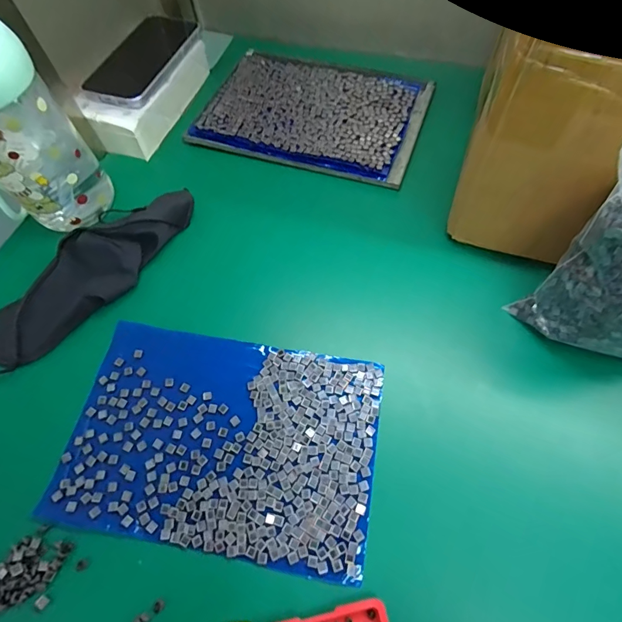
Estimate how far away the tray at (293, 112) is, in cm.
45.7
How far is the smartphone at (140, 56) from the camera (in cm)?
45.2
